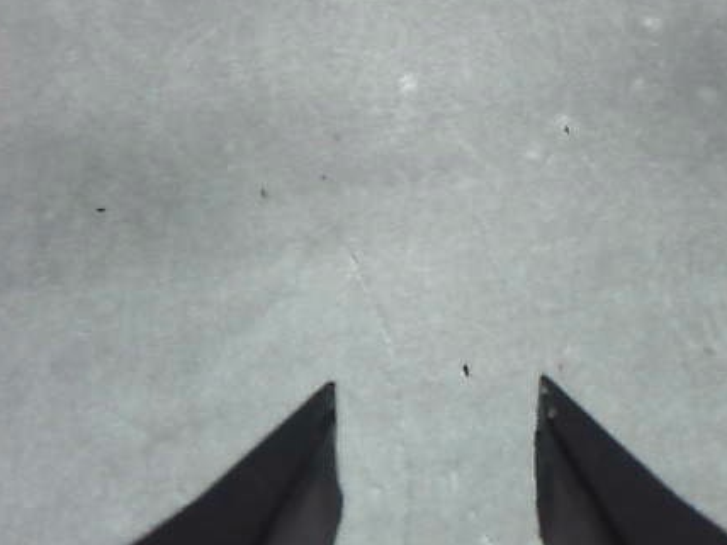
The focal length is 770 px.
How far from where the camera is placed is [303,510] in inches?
3.83

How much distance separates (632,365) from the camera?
1.157ft

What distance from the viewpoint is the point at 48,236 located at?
0.367 meters

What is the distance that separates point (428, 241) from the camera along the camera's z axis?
1.184ft

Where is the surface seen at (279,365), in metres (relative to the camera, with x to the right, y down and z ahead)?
(-0.038, 0.042, 0.358)

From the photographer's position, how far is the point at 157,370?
0.360 m

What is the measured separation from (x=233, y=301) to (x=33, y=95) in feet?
0.441

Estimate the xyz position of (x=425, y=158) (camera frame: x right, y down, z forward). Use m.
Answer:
(0.029, -0.054, 0.364)

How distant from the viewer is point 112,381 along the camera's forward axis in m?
0.360

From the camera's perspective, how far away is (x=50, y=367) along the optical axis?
1.186 ft

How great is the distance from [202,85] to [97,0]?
0.213 ft

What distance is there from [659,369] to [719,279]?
0.052 meters

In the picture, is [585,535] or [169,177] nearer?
[585,535]

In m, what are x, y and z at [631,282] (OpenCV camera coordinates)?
(0.126, 0.005, 0.356)

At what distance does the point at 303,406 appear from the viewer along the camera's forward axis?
0.120m

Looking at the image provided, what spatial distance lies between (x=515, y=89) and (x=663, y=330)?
135 mm

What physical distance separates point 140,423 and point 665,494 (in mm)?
301

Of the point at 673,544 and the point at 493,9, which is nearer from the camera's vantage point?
the point at 673,544

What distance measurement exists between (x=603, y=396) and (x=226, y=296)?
0.588 feet

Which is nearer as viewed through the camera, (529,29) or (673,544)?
(673,544)

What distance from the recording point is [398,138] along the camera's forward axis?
0.366 meters
